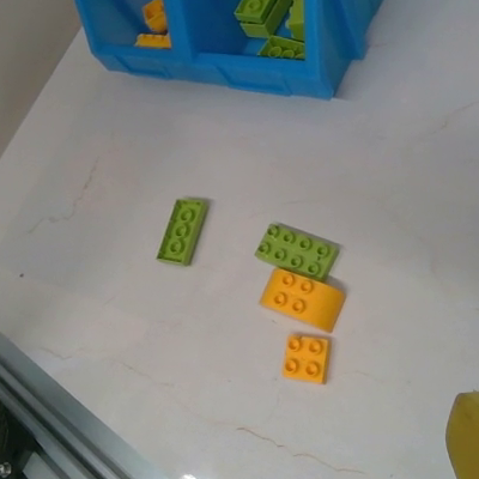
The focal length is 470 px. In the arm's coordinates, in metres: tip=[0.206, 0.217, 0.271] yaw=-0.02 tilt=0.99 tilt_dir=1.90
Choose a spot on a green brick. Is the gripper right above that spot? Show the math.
Green brick: at (186, 224)
Spot straight below the gripper: (404, 447)
Error right in the picture ≈ -0.167 m
Error up in the picture ≈ 0.196 m
Picture right, in the arm's axes = (cos(yaw), sin(yaw)) = (cos(-0.02), sin(-0.02)) = (1.000, -0.020)
Picture up, in the arm's axes = (-sin(yaw), cos(yaw)) = (0.020, 1.000)
Move = error right × picture right + error up × picture up = -0.167 × (1.000, -0.020) + 0.196 × (0.020, 1.000) = (-0.163, 0.199) m
Target = tip + move = (0.206, 0.217) + (-0.163, 0.199) = (0.043, 0.416) m
Distance to move = √((-0.163)² + 0.199²) = 0.257 m
Lined up (within 0.02 m)? 0.257 ≥ 0.02, so no
